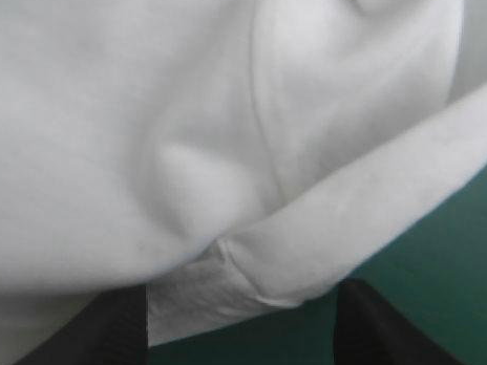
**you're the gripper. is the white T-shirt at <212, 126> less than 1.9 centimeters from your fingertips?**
No.

